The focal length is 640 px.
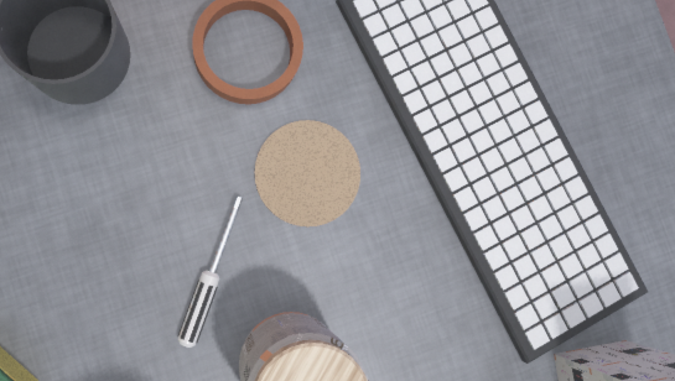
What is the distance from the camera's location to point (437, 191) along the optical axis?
0.56 metres

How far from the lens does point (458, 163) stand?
568mm

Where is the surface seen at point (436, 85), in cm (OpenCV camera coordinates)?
(8.6, -9.2, 56.4)

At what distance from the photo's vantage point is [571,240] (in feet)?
1.91

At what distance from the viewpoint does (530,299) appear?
574 millimetres

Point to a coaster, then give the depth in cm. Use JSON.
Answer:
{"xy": [307, 173], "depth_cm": 55.2}

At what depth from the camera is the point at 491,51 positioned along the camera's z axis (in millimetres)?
579

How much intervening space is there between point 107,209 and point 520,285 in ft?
1.18

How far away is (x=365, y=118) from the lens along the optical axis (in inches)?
22.38

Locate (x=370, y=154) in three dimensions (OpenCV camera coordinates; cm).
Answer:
(2.9, -3.2, 56.8)

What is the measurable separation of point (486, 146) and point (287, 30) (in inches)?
7.89

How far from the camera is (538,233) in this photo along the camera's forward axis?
1.887 feet

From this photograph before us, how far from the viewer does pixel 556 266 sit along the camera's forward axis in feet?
1.89
